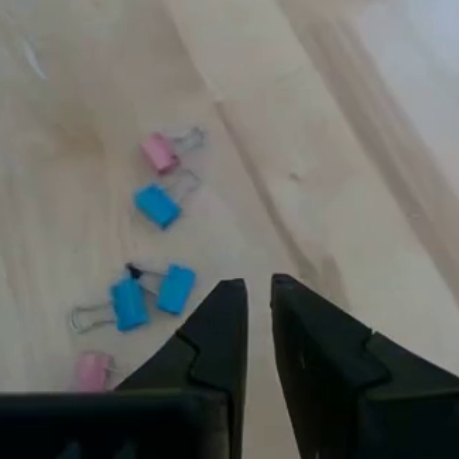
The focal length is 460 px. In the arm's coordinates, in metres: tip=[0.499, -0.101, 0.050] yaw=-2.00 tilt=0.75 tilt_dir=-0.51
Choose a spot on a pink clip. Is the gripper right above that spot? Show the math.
Pink clip: pixel (158, 150)
Going straight down, the gripper lands at: (230, 323)
Error right in the image ≈ -0.026 m
Error up in the image ≈ 0.063 m
Image right, in the arm's axes = (cos(yaw), sin(yaw)) = (cos(-2.00), sin(-2.00)) = (-0.416, -0.909)
Image up, in the arm's axes = (-sin(yaw), cos(yaw)) = (0.909, -0.416)
Move = error right * image right + error up * image up = -0.026 * (-0.416, -0.909) + 0.063 * (0.909, -0.416) = (0.068, -0.003) m
New position = tip + move = (0.499, -0.101) + (0.068, -0.003) = (0.567, -0.104) m
Distance to move = sqrt(0.068^2 + (-0.003)^2) = 0.068 m
Lined up (within 0.02 m)? 0.068 >= 0.02, so no
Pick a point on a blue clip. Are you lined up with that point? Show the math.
Blue clip: pixel (177, 283)
Going straight down, the gripper lands at: (230, 323)
Error right in the image ≈ -0.019 m
Error up in the image ≈ 0.012 m
Image right, in the arm's axes = (cos(yaw), sin(yaw)) = (cos(-2.00), sin(-2.00)) = (-0.416, -0.909)
Image up, in the arm's axes = (-sin(yaw), cos(yaw)) = (0.909, -0.416)
Move = error right * image right + error up * image up = -0.019 * (-0.416, -0.909) + 0.012 * (0.909, -0.416) = (0.019, 0.012) m
New position = tip + move = (0.499, -0.101) + (0.019, 0.012) = (0.518, -0.089) m
Distance to move = sqrt(0.019^2 + 0.012^2) = 0.022 m
Lined up (within 0.02 m)? 0.022 >= 0.02, so no
